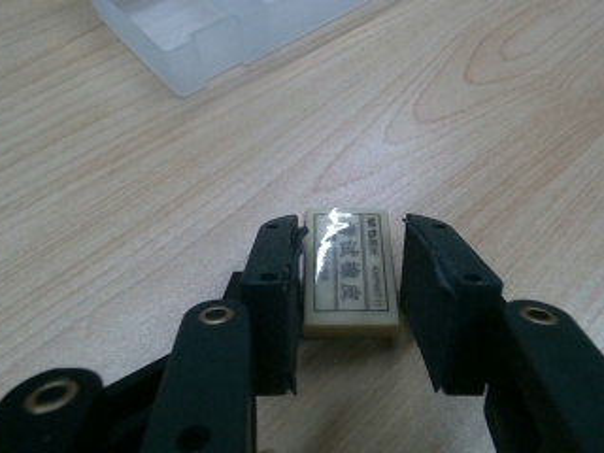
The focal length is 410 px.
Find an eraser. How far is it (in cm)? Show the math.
Pixel: (348, 268)
Endpoints: (352, 210), (352, 336)
Size in pixels = 336 - 210 = 126 px
Physical size ≈ 3.0 cm
Depth = focal length × physical size / size in pixels = 410 × 3.0 / 126 = 9.8 cm
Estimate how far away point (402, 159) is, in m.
0.136
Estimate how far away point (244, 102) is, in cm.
15.0
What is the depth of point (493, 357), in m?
0.069
